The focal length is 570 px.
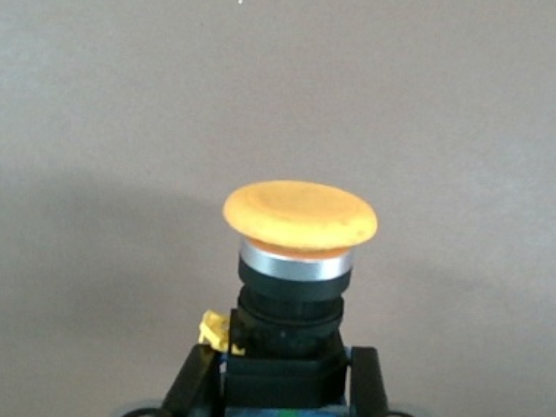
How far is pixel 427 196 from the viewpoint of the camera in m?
0.307

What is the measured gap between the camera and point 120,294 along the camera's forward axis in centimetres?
31.1

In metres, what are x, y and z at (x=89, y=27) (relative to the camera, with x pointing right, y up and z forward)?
(-0.101, 0.099, 0.310)

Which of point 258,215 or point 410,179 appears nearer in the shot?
point 258,215

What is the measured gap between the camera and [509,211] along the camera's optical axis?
0.306 m

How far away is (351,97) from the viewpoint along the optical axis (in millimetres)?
307

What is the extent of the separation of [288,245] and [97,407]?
227 millimetres

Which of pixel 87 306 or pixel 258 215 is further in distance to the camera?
pixel 87 306

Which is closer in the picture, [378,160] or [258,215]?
[258,215]

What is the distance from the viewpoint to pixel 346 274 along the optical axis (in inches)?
5.54

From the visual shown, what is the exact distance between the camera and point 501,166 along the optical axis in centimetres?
30.6

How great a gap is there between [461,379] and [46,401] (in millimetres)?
223

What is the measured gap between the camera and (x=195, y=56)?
309 mm

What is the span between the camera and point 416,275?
30.7cm

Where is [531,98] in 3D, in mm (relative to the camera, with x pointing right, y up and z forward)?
(142, 61, 305)

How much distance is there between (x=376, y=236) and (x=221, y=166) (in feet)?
0.303

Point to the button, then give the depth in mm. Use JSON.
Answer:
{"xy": [297, 268], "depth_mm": 134}

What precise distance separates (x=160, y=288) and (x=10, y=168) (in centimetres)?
10.2
